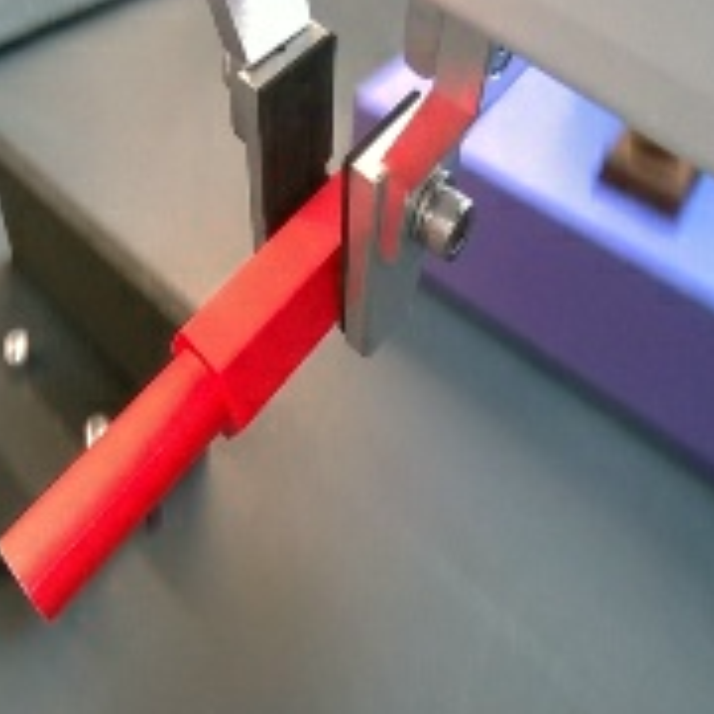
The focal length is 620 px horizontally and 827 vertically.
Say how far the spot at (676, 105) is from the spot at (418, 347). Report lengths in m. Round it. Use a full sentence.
As the crow flies, the spot at (676, 105) to the spot at (418, 347) is 0.21 meters.
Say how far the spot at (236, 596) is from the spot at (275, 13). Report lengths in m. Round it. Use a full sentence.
As the crow flies, the spot at (236, 596) to the spot at (275, 13) is 0.13 meters.
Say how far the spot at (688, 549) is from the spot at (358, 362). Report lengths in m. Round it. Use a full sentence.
As the crow flies, the spot at (688, 549) to the spot at (358, 362) is 0.13 meters.
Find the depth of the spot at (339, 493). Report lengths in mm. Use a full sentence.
The camera is separated from the spot at (339, 493) by 225 millimeters.
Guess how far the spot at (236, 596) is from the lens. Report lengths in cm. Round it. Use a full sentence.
Relative to the camera, the spot at (236, 596) sits at a depth of 20 centimeters.
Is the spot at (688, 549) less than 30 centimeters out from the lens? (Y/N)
Y.
